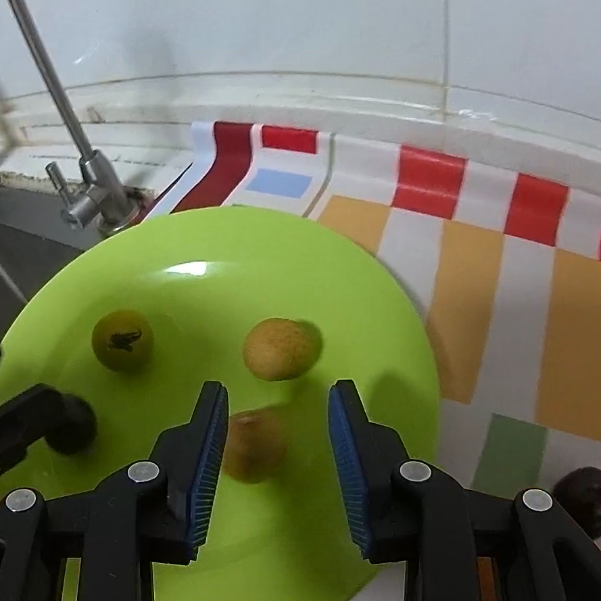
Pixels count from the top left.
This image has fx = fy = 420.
What width must the gripper clear to close on the tan round fruit at pixel <282, 349>? Report lengths in cm. Reply in plain English. -> Probably around 3.4cm.
Of the two, the yellow-green fruit at pixel <124, 341> and the dark fruit at pixel <588, 499>, which is closest to the camera? Reply in plain English. -> The dark fruit is in front.
Which one is closer up, the tan round fruit at pixel <282, 349> or the lime green plate? Reply in plain English. -> The closer one is the tan round fruit.
Can you measure the tan round fruit at pixel <282, 349> to the lime green plate at pixel <205, 249>? Report lengths in cm. Reply in plain English. -> Around 8.6cm, point to point.
Find the real distance, not the image one, between the yellow-green fruit at pixel <124, 341> and the dark fruit at pixel <588, 499>. Report lengths in cm. Reply in plain English. -> Straight line: 19.8cm.
